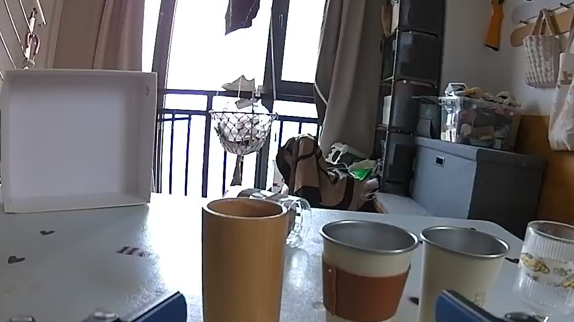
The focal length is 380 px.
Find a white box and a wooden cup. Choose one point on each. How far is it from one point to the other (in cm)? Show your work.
White box: at (75, 130), depth ~ 68.4 cm
Wooden cup: at (244, 233), depth ~ 28.2 cm
Offset in the image plane ~ 48.1 cm
Depth offset = 68.4 - 28.2 = 40.2 cm
Distance = sqrt(offset in the image plane**2 + depth offset**2) = sqrt(48.1**2 + 40.2**2) = 62.7 cm
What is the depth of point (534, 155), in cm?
150.2
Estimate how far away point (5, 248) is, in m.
0.417
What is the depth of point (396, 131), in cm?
213.0
